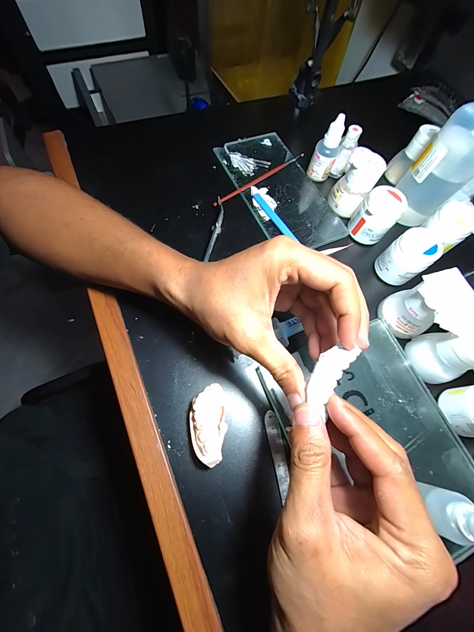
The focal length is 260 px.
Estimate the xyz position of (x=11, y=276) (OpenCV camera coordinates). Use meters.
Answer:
(-0.910, -0.161, 1.057)

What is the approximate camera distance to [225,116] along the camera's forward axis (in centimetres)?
44.0

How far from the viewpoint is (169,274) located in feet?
0.660

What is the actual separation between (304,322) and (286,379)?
0.193 ft

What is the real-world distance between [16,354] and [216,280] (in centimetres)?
117.8

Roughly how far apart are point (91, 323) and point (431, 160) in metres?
1.184

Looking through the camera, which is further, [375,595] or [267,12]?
[267,12]

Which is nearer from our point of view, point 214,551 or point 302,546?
point 302,546

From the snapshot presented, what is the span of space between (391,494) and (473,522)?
89 mm

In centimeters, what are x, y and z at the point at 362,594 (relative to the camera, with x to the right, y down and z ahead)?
(5.8, 12.8, 12.1)

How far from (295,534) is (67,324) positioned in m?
1.211

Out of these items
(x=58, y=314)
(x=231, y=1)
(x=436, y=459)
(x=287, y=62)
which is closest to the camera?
(x=436, y=459)

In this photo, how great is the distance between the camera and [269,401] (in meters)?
0.252

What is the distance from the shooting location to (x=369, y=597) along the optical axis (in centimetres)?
12.0

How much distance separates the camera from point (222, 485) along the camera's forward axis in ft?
0.720

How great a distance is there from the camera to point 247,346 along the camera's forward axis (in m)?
0.178

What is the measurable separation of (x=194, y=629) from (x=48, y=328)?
1.166 meters

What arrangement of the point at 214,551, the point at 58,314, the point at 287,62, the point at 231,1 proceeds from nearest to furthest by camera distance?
the point at 214,551
the point at 287,62
the point at 231,1
the point at 58,314

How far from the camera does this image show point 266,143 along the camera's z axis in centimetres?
37.9

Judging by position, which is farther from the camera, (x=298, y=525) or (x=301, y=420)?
(x=301, y=420)

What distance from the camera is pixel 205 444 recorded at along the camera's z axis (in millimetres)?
214

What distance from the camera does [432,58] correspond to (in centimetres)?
48.3

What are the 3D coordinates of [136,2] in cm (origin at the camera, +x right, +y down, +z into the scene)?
(-27.2, -84.7, 71.0)
